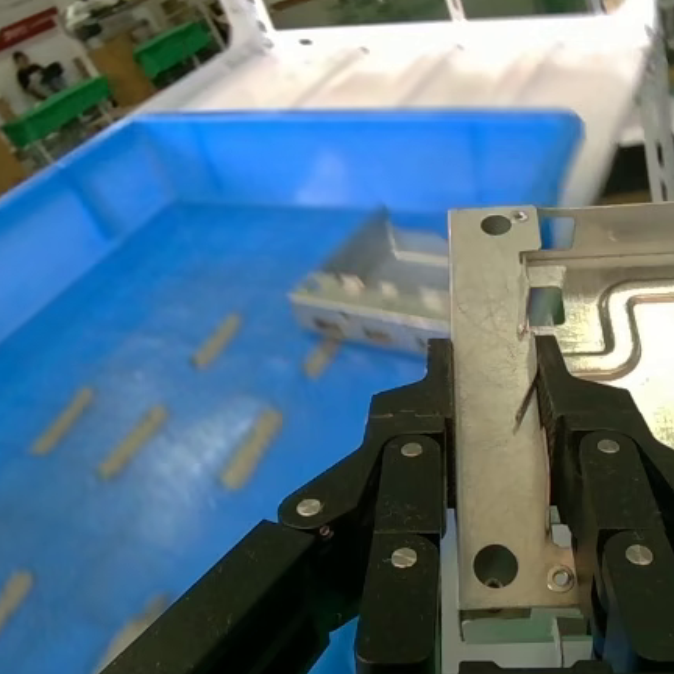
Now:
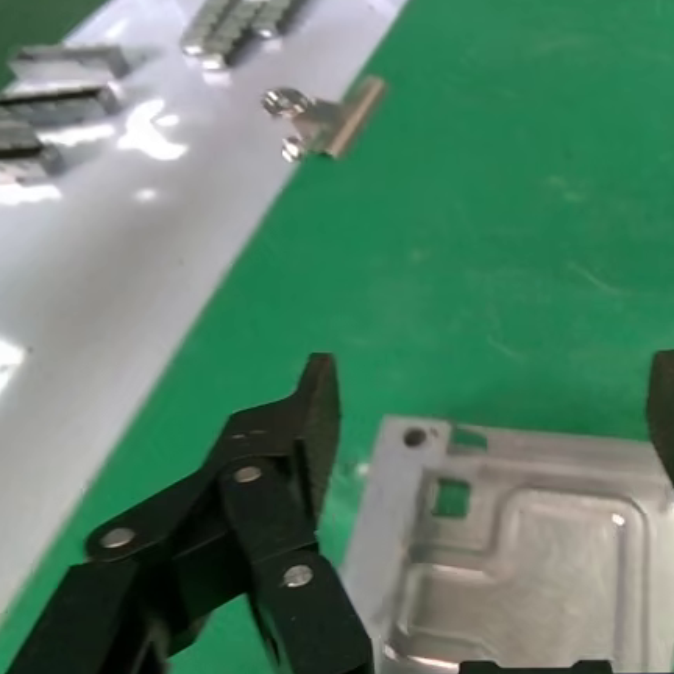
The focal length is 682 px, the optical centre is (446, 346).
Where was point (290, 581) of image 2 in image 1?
on the gripper
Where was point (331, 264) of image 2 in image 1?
out of view
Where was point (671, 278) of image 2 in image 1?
out of view
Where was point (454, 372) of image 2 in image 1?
out of view
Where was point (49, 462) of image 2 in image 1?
out of view
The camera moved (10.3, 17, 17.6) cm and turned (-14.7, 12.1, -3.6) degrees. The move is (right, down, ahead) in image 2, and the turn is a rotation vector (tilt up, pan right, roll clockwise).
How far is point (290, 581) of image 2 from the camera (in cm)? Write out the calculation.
Match in image 1: it moves with the camera, so can't triangulate
Depth ≈ 9.1 cm
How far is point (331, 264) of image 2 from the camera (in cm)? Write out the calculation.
Match in image 1: out of view, so can't triangulate
Depth ≈ 32.4 cm
